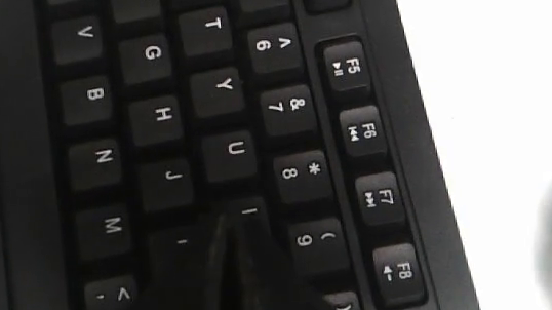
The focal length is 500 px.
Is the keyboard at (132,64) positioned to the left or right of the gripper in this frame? It's left for the keyboard at (132,64).
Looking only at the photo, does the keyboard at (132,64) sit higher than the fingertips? Yes.
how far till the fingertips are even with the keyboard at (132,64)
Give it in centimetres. That'd be 4.7 cm.
